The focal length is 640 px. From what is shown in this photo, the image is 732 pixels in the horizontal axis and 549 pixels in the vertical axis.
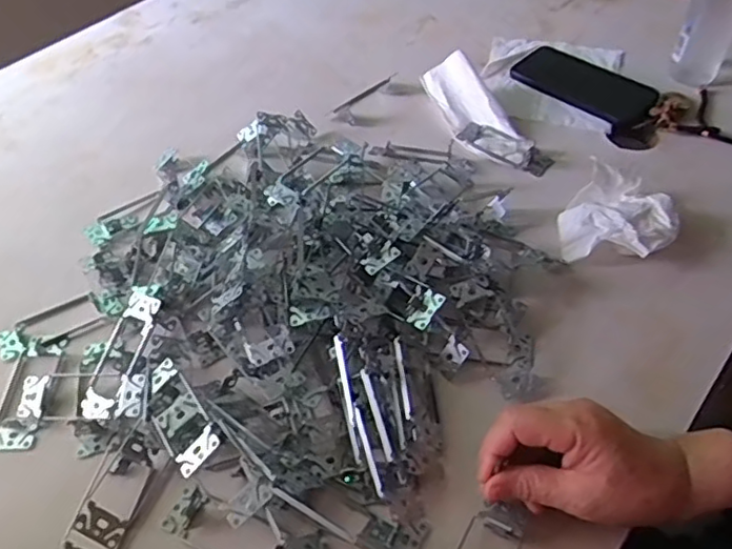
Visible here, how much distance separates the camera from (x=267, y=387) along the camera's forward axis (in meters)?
0.472

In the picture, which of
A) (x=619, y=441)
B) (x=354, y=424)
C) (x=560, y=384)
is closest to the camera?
(x=619, y=441)

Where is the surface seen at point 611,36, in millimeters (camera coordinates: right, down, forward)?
(301, -292, 779)

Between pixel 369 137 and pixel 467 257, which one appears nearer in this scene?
pixel 467 257

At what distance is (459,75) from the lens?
0.703m

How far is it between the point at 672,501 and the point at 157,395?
0.365m

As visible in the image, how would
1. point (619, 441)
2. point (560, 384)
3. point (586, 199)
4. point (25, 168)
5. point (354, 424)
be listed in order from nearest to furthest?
point (619, 441) < point (354, 424) < point (560, 384) < point (586, 199) < point (25, 168)

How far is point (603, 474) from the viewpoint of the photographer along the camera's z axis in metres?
0.396

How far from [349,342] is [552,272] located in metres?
0.199

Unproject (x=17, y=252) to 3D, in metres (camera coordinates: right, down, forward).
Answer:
(-0.342, -0.021, 0.625)

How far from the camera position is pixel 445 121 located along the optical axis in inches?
27.77

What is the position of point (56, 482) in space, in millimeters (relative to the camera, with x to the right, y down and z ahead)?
(-231, 155, 475)

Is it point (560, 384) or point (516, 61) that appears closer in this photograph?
point (560, 384)

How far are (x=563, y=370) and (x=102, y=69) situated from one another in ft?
2.208

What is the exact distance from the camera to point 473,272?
0.543 metres

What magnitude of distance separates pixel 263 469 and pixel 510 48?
0.592m

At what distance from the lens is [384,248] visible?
1.796 ft

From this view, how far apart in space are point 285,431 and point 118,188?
0.351 m

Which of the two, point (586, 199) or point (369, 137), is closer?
point (586, 199)

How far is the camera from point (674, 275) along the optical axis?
0.564 m

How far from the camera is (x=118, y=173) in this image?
2.271 feet

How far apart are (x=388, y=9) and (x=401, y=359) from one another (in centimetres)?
57.8

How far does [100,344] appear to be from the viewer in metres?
0.544
